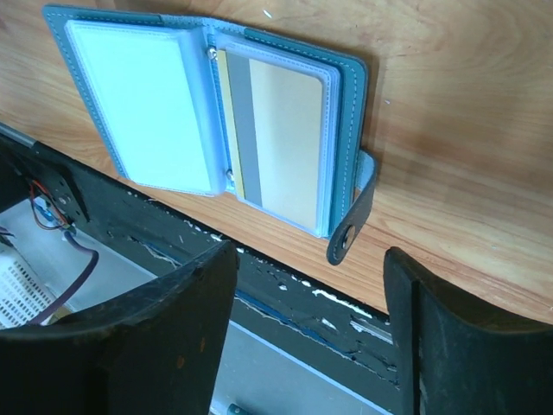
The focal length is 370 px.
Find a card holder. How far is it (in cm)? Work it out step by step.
Position in the image: (226, 104)
Opposite edges: (57, 42), (375, 173)
Size in pixels = √((375 - 57)² + (173 - 42)²) = 344 px
Physical size ≈ 16.6 cm
Distance from the camera = focal length · physical size / size in pixels = 370 · 16.6 / 344 = 17.9 cm
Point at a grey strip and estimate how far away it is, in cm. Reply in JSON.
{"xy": [239, 69], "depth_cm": 15.9}
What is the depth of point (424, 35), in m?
0.125
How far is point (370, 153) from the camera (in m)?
0.165
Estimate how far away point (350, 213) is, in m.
0.136
